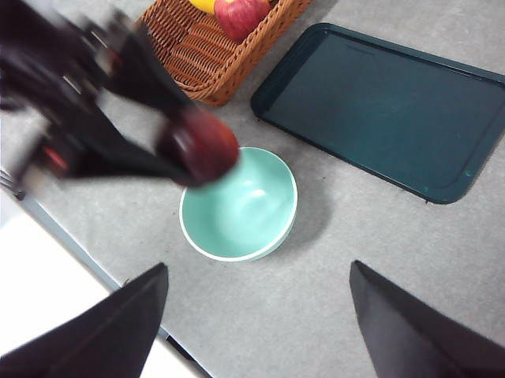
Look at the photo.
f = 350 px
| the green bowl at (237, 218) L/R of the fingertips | left |
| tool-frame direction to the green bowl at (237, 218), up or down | down |
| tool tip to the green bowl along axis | 25.0 centimeters |
